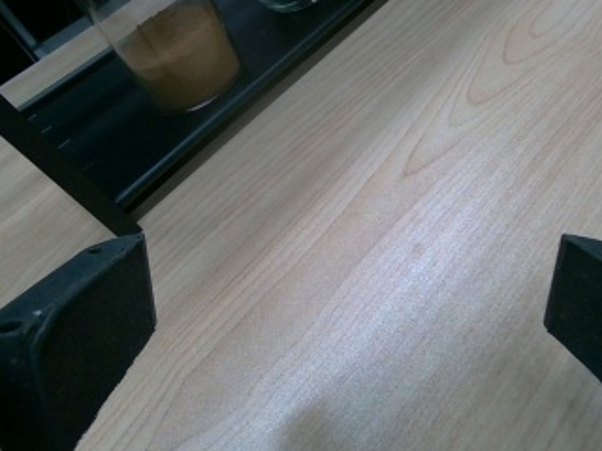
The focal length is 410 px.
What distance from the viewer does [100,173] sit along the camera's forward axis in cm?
19.1

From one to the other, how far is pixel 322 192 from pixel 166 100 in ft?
0.328

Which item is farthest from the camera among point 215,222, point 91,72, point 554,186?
point 91,72

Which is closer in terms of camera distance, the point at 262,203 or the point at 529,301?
the point at 529,301

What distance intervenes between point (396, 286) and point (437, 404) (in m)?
0.034

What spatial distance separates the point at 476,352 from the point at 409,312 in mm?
19

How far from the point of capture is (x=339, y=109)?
0.183 m

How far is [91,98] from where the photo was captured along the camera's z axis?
0.832ft

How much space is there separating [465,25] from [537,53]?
1.81 inches

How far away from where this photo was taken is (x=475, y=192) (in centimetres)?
12.7

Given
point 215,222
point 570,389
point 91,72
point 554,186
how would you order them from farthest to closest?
point 91,72 > point 215,222 > point 554,186 > point 570,389

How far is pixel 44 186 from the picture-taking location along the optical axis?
22.7cm

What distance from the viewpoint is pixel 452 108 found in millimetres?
158

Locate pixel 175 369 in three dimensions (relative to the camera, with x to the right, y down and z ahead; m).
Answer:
(-0.038, 0.043, 0.123)

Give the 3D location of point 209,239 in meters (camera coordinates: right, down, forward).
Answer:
(-0.035, 0.005, 0.157)

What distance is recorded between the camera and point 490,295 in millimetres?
103

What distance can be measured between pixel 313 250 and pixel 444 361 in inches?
2.14

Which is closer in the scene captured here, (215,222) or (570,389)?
(570,389)

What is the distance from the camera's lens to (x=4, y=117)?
0.376 ft

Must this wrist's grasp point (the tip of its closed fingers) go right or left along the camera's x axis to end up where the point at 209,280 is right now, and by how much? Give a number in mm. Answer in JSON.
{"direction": "left", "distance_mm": 43}

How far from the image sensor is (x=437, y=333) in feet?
0.335

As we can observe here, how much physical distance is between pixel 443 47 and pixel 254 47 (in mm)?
100

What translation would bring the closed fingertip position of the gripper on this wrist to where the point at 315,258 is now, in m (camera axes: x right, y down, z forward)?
(-0.007, 0.003, 0.019)

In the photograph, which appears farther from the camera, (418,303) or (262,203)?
(262,203)

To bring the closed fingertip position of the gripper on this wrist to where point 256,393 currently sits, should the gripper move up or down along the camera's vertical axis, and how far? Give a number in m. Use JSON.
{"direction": "down", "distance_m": 0.037}

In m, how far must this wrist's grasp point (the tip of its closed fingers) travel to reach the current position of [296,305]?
0.023

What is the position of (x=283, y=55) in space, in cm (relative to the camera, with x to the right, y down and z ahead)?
(-0.9, -8.7, 20.8)
